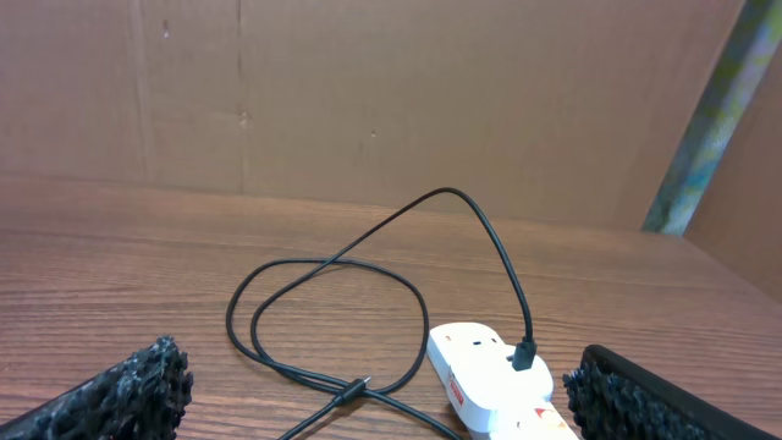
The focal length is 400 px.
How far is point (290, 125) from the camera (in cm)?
58.2
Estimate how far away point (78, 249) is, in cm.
43.6
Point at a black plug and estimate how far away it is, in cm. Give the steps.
Pixel: (526, 352)
Edges: (520, 370), (528, 340)
Apparent span = √((528 - 520)² + (370 - 340)²) = 31 px
True span ≈ 2.2 cm
Distance from the camera = focal length · true span / apparent span = 400 · 2.2 / 31 = 28.4 cm
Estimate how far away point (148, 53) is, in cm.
53.9
